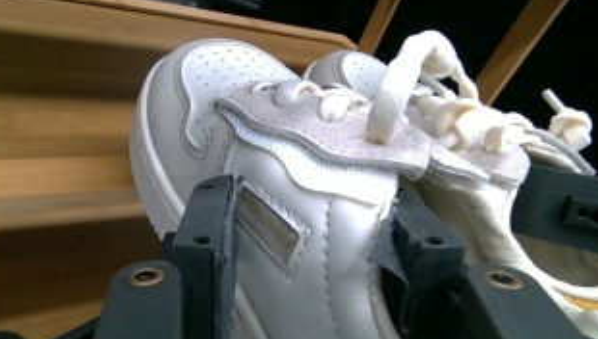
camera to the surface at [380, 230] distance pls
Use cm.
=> 8.9
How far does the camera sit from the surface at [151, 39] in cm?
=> 29.9
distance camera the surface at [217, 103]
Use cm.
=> 12.3
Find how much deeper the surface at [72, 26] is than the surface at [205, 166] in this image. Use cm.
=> 15.6
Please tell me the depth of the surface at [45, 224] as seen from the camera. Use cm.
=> 34.9
